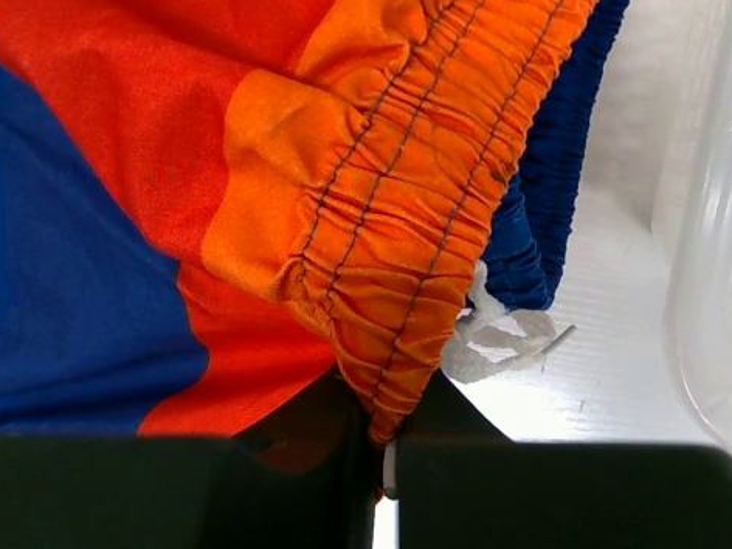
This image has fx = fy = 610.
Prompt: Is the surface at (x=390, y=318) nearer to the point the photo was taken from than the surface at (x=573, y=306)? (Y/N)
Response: Y

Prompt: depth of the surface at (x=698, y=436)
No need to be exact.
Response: About 25cm

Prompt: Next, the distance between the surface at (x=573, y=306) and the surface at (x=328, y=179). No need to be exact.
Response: About 17cm

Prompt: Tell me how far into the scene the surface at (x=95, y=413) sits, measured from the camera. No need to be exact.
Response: About 20cm

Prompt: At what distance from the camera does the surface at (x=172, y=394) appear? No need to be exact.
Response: About 19cm

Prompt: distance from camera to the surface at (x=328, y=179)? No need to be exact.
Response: About 10cm

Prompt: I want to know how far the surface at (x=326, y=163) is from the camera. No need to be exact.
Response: About 10cm

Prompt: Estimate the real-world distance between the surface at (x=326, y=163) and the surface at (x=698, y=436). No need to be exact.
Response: About 23cm

